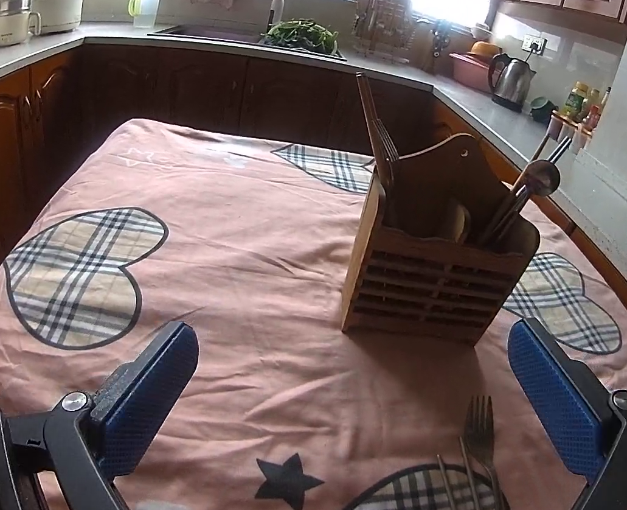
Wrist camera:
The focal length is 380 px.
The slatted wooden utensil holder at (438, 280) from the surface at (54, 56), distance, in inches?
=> Taking depth into account, the slatted wooden utensil holder at (438, 280) and the surface at (54, 56) are 55.7 in apart.
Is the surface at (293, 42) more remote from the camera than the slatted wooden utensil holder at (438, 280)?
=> yes
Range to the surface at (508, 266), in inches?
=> The estimated depth of the surface at (508, 266) from the camera is 11.4 in.
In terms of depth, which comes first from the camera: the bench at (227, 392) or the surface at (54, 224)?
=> Of the two, the bench at (227, 392) and the surface at (54, 224), the one nearest the camera is the bench at (227, 392).
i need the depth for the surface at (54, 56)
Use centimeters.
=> Looking through the camera, the surface at (54, 56) is about 95.9 cm away.
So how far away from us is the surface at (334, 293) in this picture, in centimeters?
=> In this image, the depth of the surface at (334, 293) is roughly 38.4 cm.
